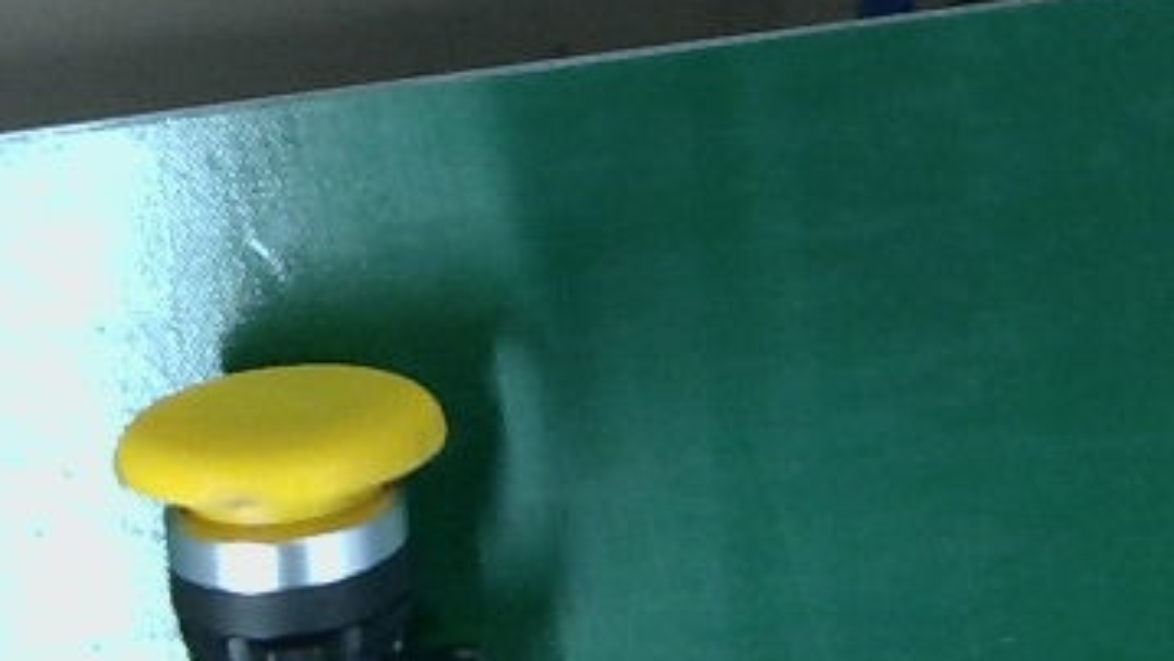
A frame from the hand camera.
Operator: How long does the yellow-capped button near (292,443) measure from end to end (inches)?
Robot: 1.6 in.
